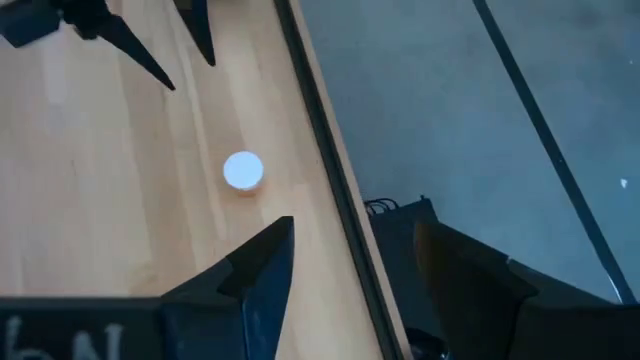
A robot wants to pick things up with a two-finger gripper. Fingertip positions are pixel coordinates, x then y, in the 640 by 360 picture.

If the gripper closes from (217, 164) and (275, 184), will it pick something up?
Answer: Yes

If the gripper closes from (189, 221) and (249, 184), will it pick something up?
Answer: No

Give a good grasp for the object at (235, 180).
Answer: [[219, 184], [271, 168]]

